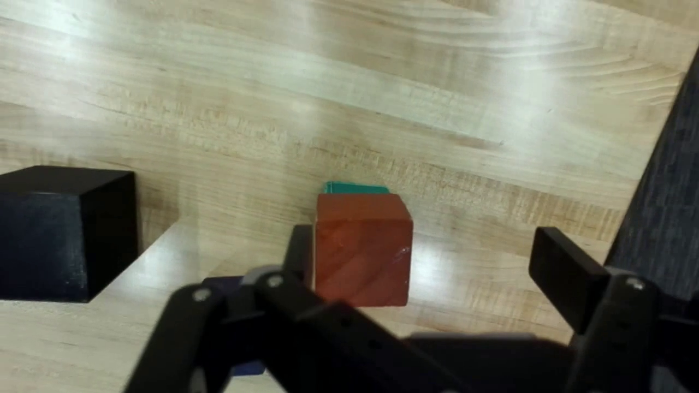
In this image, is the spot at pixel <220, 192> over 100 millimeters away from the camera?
yes
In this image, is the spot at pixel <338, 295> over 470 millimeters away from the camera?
no
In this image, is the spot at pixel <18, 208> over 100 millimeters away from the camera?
yes
